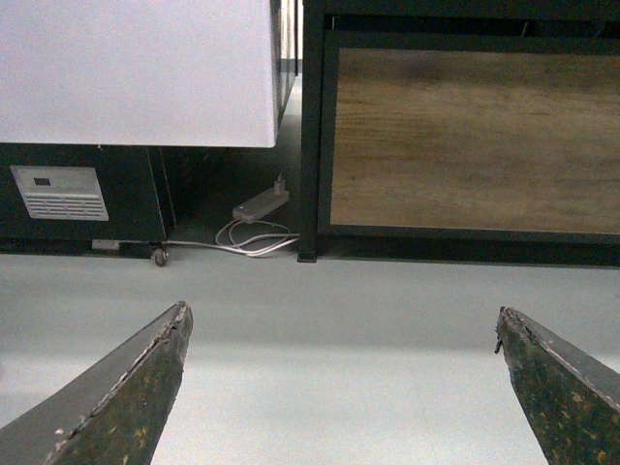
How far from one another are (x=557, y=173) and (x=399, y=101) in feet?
1.38

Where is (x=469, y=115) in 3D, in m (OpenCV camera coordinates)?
(0.345, -0.261, 0.830)

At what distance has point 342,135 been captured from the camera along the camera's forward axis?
85.8 centimetres

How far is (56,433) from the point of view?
0.06 m

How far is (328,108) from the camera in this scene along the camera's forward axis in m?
0.82

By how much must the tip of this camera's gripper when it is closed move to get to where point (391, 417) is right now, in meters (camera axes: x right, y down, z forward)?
(0.138, 0.301, 0.584)

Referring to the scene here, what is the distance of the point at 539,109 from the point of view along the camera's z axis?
0.82 meters

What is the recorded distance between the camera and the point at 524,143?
0.86 metres

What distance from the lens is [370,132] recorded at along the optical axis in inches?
33.62

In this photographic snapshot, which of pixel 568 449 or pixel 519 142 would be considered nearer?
pixel 568 449

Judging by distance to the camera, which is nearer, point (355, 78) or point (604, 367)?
point (604, 367)

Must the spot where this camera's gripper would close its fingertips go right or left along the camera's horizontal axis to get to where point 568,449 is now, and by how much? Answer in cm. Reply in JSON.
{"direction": "right", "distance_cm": 4.2}

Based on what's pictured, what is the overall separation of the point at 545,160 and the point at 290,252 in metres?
0.67

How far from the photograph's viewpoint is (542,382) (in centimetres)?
8.2

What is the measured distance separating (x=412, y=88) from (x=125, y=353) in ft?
2.75

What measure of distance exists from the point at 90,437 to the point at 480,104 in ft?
2.98

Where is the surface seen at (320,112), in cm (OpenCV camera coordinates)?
(2.3, -26.3, 82.1)

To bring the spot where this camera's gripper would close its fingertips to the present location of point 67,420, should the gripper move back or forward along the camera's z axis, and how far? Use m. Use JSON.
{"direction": "back", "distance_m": 0.041}

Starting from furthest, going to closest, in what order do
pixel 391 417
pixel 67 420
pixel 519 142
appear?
pixel 519 142
pixel 391 417
pixel 67 420

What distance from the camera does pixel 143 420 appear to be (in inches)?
3.05

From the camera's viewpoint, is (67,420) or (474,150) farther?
(474,150)

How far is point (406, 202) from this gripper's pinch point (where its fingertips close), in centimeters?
88.0

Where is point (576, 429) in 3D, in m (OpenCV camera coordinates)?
(0.052, 0.037, 0.074)

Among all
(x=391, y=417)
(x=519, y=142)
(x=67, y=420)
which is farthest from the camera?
(x=519, y=142)

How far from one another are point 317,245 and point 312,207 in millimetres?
178

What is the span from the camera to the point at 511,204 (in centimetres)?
94.4
